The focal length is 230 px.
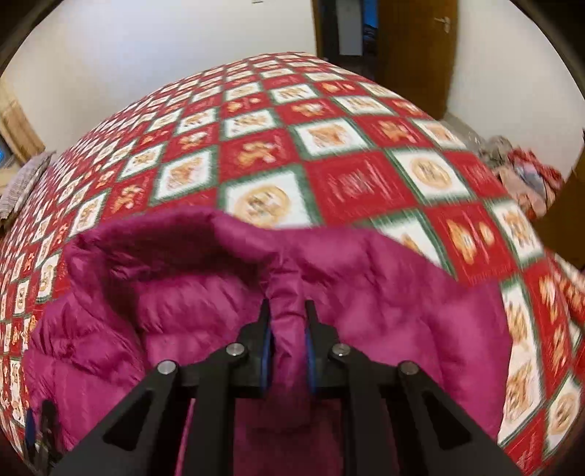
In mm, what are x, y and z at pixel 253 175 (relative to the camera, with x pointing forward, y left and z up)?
(233, 35, 80)

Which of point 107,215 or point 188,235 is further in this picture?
point 107,215

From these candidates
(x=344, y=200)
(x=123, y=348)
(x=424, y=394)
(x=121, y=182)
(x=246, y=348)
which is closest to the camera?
(x=424, y=394)

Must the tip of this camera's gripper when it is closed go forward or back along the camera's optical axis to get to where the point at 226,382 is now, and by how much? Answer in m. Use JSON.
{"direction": "back", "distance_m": 0.070}

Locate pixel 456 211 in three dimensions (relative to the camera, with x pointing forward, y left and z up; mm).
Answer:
(175, -172, 38)

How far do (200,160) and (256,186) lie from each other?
0.351ft

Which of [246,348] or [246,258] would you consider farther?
[246,258]

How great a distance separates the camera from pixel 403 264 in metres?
0.14

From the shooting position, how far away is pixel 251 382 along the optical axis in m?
0.07

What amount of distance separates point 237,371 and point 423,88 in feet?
7.59

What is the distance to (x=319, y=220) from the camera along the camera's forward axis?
19.0 cm

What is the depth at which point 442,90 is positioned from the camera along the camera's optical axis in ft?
3.77

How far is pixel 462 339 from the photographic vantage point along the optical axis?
89mm

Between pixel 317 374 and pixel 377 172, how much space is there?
0.21 meters

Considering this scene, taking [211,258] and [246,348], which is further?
[211,258]

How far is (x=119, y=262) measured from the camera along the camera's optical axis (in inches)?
5.69

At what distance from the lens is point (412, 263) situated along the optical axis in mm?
137

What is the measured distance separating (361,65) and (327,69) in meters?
2.87

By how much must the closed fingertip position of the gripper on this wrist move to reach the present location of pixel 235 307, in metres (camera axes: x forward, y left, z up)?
(0.011, 0.034, -0.001)

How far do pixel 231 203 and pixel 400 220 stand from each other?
0.526 ft

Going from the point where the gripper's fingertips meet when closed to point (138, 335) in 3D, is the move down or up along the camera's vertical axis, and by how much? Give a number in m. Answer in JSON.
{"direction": "down", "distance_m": 0.032}

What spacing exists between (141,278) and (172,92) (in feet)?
2.59

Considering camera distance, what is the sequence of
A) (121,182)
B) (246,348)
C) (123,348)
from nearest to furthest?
(246,348)
(123,348)
(121,182)

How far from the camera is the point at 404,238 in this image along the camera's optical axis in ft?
0.55

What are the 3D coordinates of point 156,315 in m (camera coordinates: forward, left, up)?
(0.142, 0.096, -0.049)

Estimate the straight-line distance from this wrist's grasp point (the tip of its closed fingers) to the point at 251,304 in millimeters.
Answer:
25

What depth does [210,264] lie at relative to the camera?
150mm
